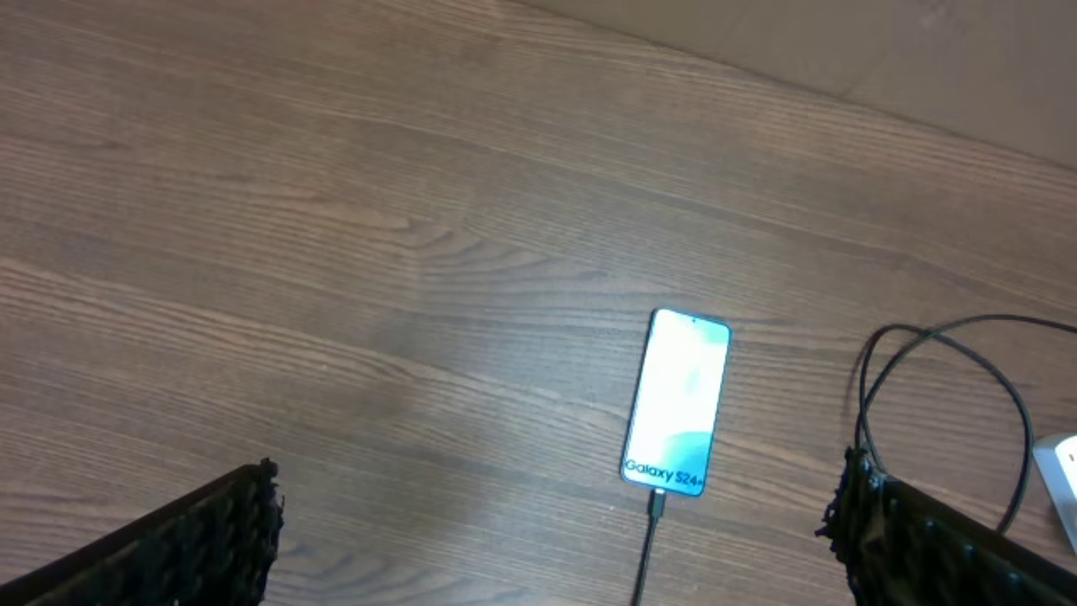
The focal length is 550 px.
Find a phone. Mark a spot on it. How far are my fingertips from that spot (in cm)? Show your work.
Where the fingertips would meet: at (535, 497), depth: about 9.5 cm
Phone: at (690, 339), depth: about 50.1 cm
Forward = object depth - fingertip depth = 50.1 - 9.5 = 40.6 cm
Right of the fingertips: about 13.8 cm
Down from the fingertips: about -0.2 cm
Distance = sqrt(forward^2 + right^2 + down^2) = sqrt(40.6^2 + 13.8^2 + (-0.2)^2) = 42.9 cm
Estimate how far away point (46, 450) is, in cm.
42.4
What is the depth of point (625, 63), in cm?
55.9
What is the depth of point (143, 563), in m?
0.063
